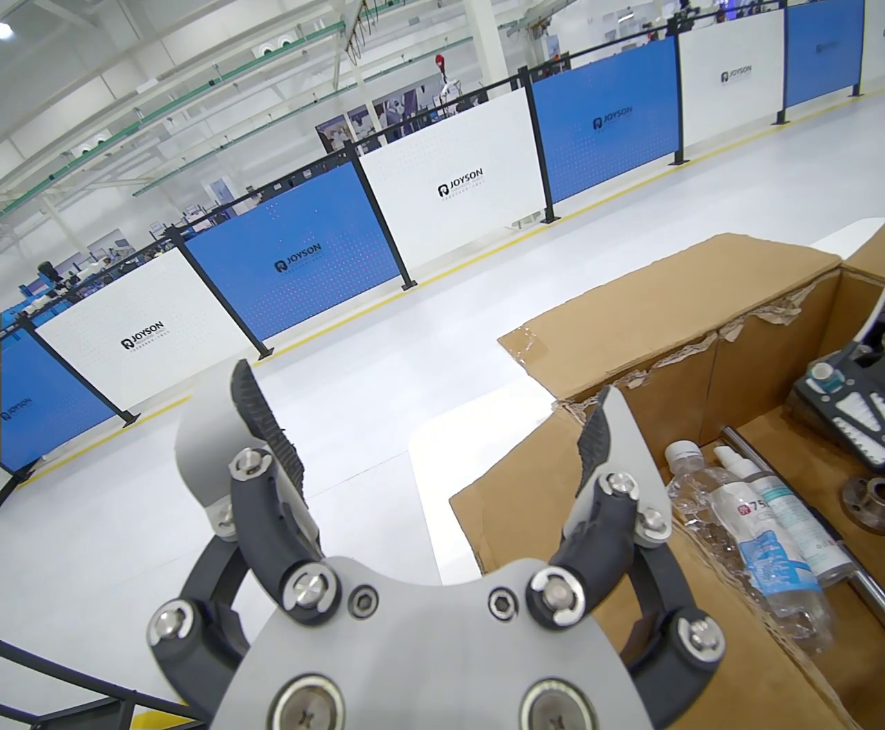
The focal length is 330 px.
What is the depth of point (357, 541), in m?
1.20
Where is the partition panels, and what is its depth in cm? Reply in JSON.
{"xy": [456, 180], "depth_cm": 259.2}
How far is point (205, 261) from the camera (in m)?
2.48
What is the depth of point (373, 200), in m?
2.53
